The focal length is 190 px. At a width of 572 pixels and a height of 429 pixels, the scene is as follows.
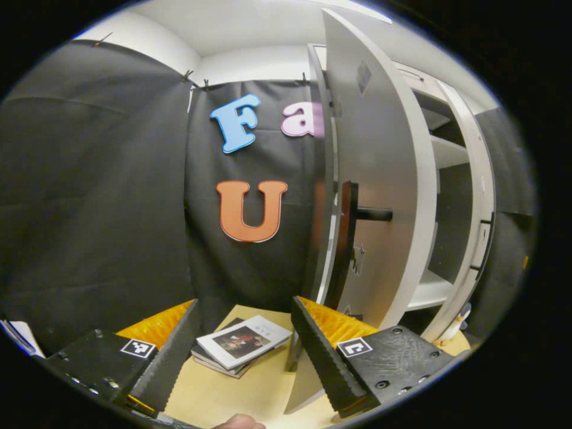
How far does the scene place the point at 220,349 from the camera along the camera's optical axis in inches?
13.41

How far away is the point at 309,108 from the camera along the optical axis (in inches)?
30.06

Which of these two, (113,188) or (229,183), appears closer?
(113,188)

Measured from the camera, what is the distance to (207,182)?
0.803 meters

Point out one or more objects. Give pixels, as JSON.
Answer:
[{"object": "wooden table", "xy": [227, 393]}]

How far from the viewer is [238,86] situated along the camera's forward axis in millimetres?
759

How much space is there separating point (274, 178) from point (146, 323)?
0.776 metres

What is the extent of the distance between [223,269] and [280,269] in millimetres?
271

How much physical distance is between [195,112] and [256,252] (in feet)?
2.838

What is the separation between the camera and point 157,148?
0.601 meters

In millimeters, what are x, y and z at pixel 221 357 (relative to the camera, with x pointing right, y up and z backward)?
(-129, -390, -313)

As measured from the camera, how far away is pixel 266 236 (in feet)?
2.704

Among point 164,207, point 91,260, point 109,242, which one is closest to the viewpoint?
point 91,260

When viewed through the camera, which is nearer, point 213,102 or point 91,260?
point 91,260

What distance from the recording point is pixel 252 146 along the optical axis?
79.2cm

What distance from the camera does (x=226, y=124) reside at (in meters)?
0.778

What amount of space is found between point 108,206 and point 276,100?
2.898 feet

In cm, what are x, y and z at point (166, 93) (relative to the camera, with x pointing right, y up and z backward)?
(-50.8, 64.8, -57.5)
